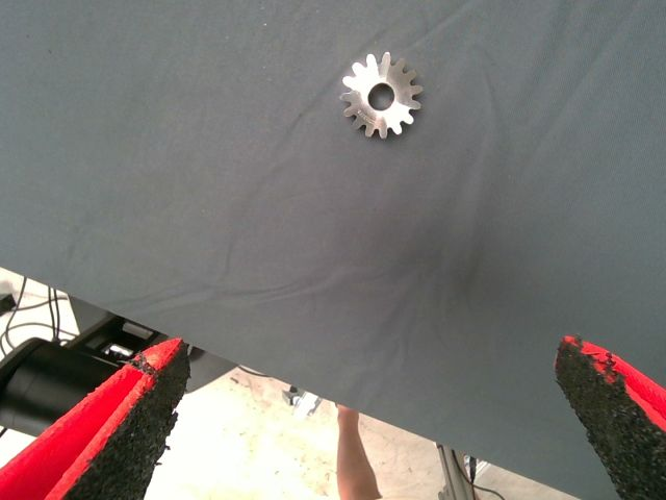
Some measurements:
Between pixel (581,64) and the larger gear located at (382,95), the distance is 13.7 cm.
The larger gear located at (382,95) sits 27.5 cm from the camera.
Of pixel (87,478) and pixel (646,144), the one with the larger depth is pixel (646,144).
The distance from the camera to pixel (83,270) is 33.1 cm.
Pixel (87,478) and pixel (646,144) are 36.8 cm apart.
